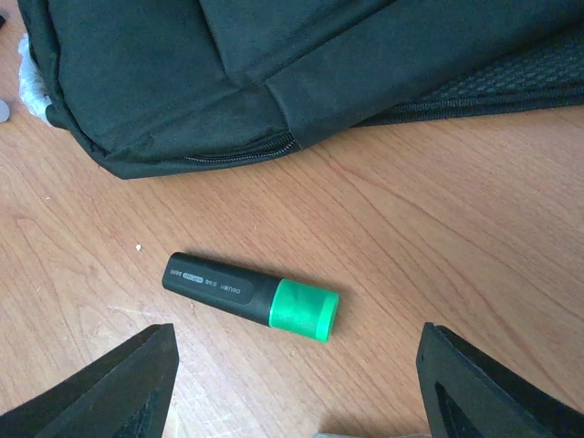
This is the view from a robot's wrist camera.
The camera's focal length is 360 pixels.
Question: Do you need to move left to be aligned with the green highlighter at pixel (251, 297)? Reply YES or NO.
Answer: YES

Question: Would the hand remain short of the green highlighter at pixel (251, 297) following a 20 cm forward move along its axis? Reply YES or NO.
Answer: NO

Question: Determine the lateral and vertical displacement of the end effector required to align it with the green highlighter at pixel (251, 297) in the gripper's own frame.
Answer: left by 2.5 cm, then down by 5.0 cm

